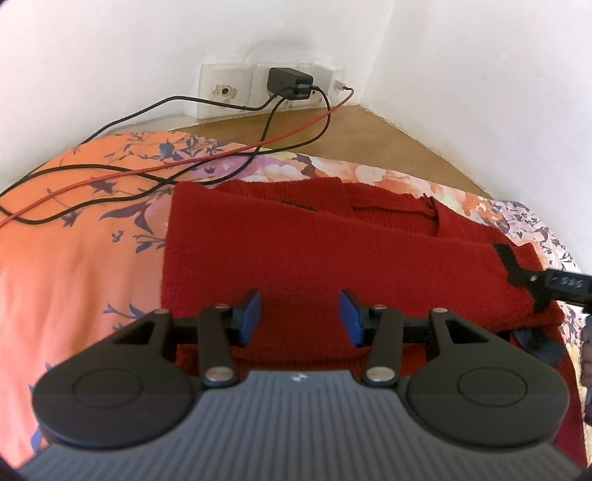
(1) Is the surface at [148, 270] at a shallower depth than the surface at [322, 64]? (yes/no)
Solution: Yes.
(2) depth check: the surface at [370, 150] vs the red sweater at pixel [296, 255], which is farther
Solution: The surface at [370, 150].
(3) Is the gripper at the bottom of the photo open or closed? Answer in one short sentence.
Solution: The gripper is open.
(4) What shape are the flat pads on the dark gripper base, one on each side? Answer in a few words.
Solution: Round, like discs.
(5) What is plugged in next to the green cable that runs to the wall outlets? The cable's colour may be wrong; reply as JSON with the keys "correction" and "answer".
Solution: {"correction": "There is no green cable; the cables running to the outlets are black and red.", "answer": "A black plug or adapter is plugged in next to the red cable."}
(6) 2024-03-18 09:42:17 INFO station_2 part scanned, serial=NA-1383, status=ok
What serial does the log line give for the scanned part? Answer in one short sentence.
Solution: The serial in the log line is NA-1383.
